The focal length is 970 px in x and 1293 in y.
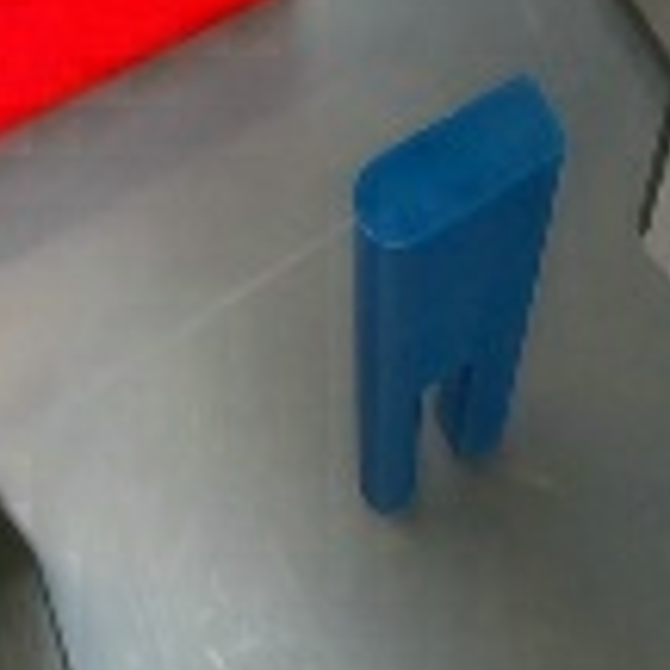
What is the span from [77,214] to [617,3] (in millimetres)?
177

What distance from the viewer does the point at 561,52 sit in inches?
11.78

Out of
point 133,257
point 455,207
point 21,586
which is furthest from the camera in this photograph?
point 133,257

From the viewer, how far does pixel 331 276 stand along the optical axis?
0.275 m

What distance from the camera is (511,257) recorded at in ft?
0.608

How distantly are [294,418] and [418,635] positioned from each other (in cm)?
5.3

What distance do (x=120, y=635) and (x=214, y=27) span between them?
0.141 m

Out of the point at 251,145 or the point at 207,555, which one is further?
the point at 251,145

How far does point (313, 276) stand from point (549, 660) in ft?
0.322

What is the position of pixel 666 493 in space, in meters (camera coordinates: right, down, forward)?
(0.086, 0.031, 0.251)

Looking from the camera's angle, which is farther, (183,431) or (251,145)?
(251,145)

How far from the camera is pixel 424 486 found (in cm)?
25.4

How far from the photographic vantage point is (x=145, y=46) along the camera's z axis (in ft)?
0.980

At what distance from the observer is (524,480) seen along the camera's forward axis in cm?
25.4

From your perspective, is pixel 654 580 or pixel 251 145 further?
pixel 251 145

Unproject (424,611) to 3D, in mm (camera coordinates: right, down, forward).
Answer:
(22, 50, 244)

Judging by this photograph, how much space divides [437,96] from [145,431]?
11.4cm

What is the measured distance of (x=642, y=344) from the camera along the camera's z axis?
265 mm

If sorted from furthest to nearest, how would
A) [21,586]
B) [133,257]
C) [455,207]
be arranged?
1. [133,257]
2. [21,586]
3. [455,207]

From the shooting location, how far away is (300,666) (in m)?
0.240

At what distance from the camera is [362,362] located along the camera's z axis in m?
0.199

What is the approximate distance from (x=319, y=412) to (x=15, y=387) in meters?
0.081

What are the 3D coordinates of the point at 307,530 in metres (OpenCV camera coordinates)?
(-0.006, 0.036, 0.251)
